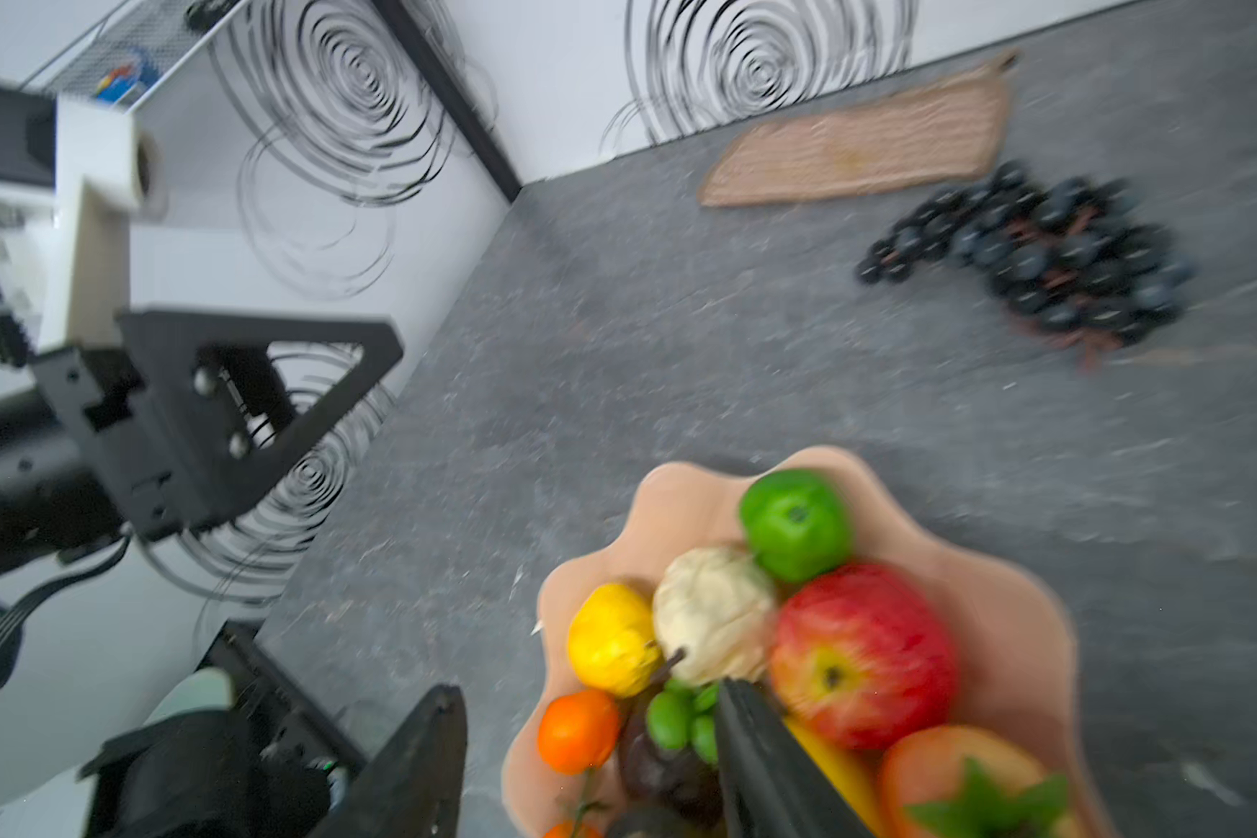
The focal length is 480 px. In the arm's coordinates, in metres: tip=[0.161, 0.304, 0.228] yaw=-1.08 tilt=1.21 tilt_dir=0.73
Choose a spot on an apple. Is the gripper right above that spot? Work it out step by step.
Apple: pixel (865, 668)
Spot straight below the gripper: (813, 783)
Offset right in the image ≈ 0.043 m
Offset up in the image ≈ 0.028 m
Image right, in the arm's axes = (cos(yaw), sin(yaw)) = (cos(-1.08), sin(-1.08)) = (0.471, -0.882)
Image up, in the arm's axes = (-sin(yaw), cos(yaw)) = (0.882, 0.471)
Move = offset right · image right + offset up · image up = 0.043 · (0.471, -0.882) + 0.028 · (0.882, 0.471) = (0.045, -0.025) m
New position = tip + move = (0.161, 0.304) + (0.045, -0.025) = (0.206, 0.279) m
Length of the move = √(0.045² + (-0.025)²) = 0.051 m
Lined up (within 0.02 m)? 0.051 ≥ 0.02, so no
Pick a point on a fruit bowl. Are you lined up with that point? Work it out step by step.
Fruit bowl: pixel (1004, 617)
Spot straight below the gripper: (813, 783)
Offset right in the image ≈ 0.096 m
Offset up in the image ≈ 0.044 m
Image right, in the arm's axes = (cos(yaw), sin(yaw)) = (cos(-1.08), sin(-1.08)) = (0.471, -0.882)
Image up, in the arm's axes = (-sin(yaw), cos(yaw)) = (0.882, 0.471)
Move = offset right · image right + offset up · image up = 0.096 · (0.471, -0.882) + 0.044 · (0.882, 0.471) = (0.084, -0.064) m
New position = tip + move = (0.161, 0.304) + (0.084, -0.064) = (0.245, 0.240) m
Length of the move = √(0.084² + (-0.064)²) = 0.106 m
Lined up (within 0.02 m)? 0.106 ≥ 0.02, so no
